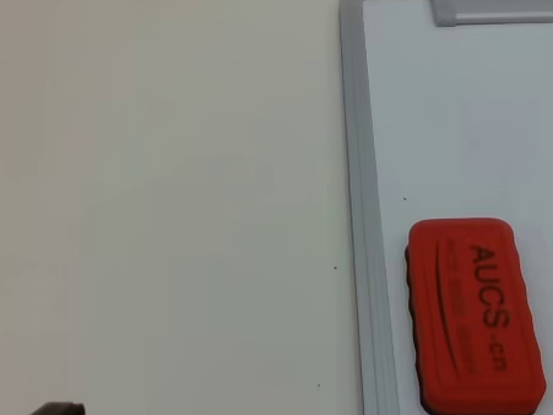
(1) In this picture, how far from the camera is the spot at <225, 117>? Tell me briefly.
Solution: Close to 48.5 cm.
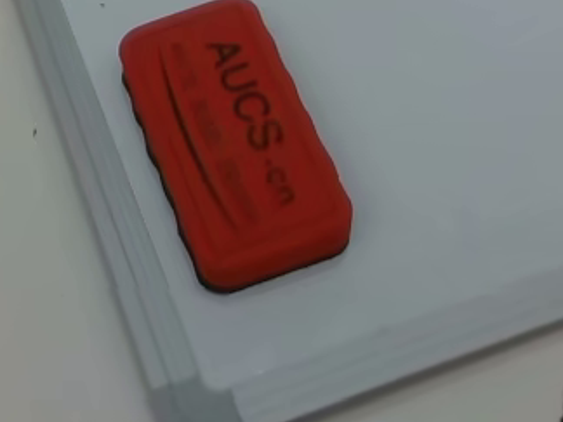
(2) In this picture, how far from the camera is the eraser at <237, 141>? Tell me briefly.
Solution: Close to 36.2 cm.
